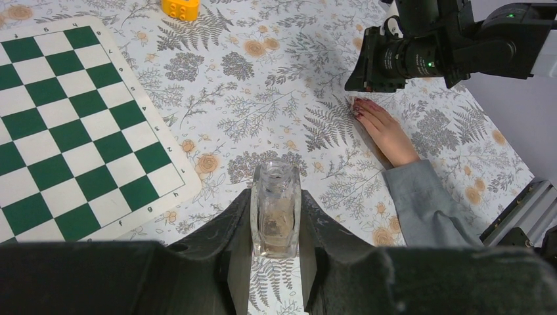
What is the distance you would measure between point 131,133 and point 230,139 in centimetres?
13.9

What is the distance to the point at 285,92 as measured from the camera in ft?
1.687

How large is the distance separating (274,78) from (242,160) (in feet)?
0.587

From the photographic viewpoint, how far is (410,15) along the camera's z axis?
347 mm

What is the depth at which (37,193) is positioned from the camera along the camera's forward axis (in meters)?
0.330

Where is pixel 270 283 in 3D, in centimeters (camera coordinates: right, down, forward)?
(-1.3, 16.6, 38.0)

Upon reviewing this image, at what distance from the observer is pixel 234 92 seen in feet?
1.567

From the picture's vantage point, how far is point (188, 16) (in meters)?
0.494

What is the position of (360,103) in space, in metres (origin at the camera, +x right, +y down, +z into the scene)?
(0.155, -0.110, 0.541)

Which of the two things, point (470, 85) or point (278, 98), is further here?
point (470, 85)

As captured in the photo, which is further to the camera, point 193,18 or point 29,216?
point 193,18

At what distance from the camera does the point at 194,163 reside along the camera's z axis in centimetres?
40.7

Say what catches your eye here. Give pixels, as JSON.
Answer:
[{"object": "small clear glass bottle", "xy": [276, 217]}]

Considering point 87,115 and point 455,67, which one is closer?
point 455,67

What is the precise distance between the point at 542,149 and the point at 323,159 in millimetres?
585

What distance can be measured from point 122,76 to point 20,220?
0.746 ft

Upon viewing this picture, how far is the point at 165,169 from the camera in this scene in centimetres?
39.0

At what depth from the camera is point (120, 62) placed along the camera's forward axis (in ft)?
1.402
